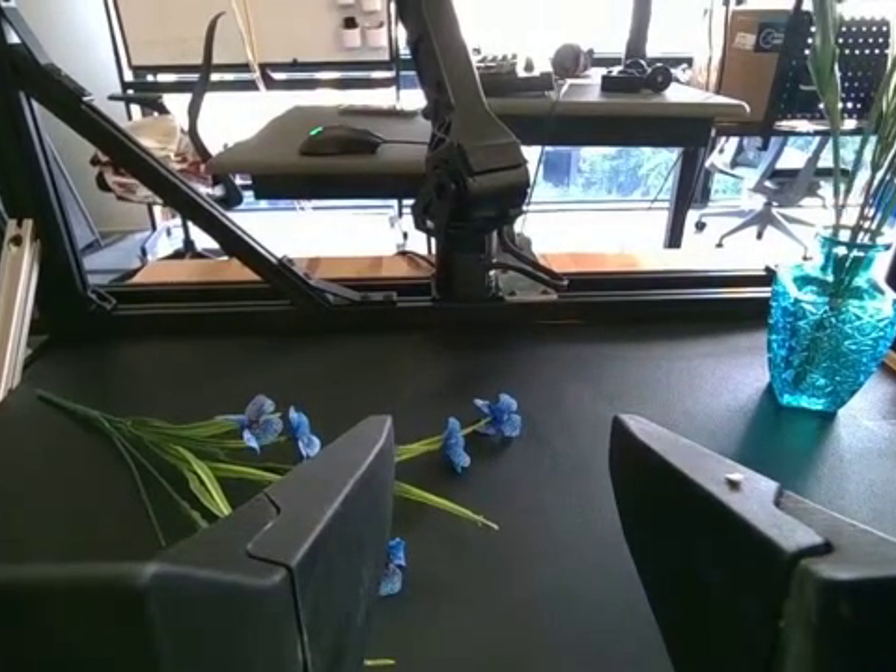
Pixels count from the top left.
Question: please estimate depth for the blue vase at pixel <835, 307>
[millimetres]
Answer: I'd estimate 403 millimetres.

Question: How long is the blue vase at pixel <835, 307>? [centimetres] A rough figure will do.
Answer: Somewhere around 12 centimetres.

